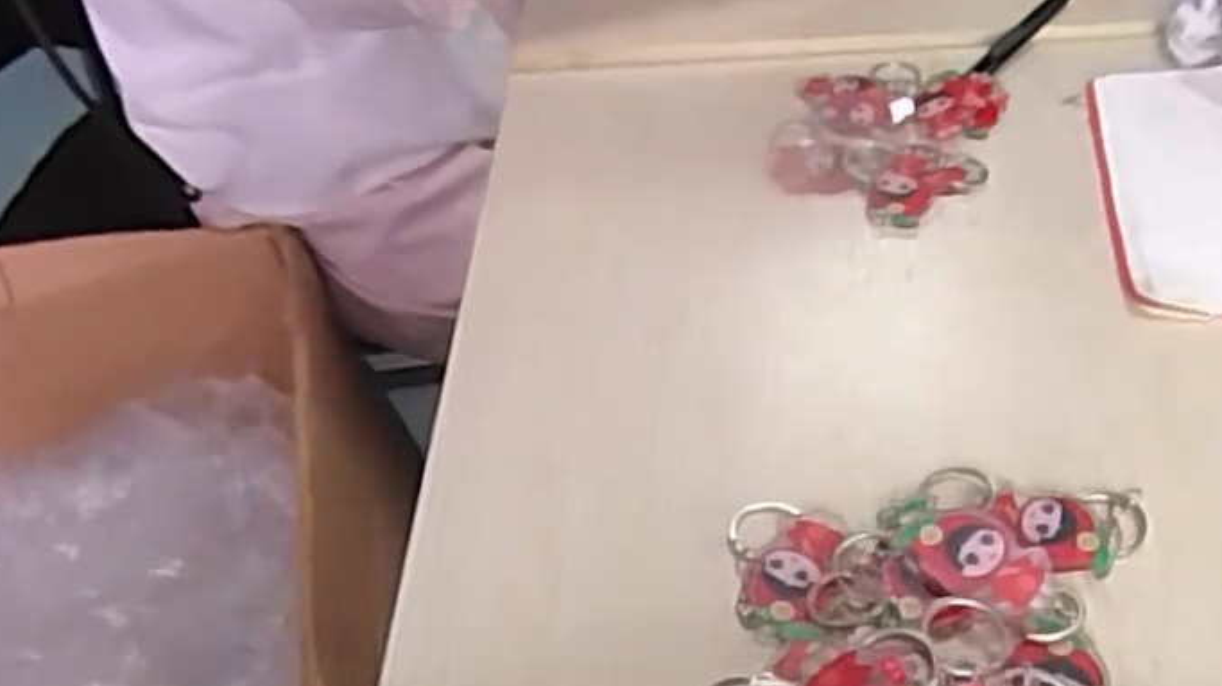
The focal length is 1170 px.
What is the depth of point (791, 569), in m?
0.352
